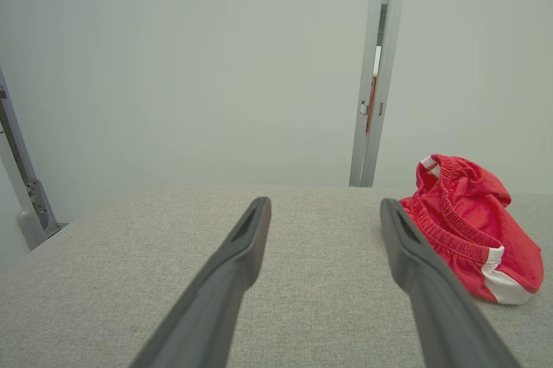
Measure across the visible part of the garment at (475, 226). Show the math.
Physical span ≈ 19.4 cm
Edge pixels: (425, 159), (528, 298)
Apparent span = sqrt((528 - 425)^2 + (298 - 159)^2) = 173 px
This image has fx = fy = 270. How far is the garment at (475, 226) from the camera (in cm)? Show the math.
Depth = focal length * physical span / apparent span = 270 * 19.4 / 173 = 30.3 cm
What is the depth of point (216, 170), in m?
0.841
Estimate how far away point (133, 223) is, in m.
0.392
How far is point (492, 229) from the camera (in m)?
0.309
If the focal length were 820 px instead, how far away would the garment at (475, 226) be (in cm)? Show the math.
Depth = focal length * physical span / apparent span = 820 * 19.4 / 173 = 92.0 cm
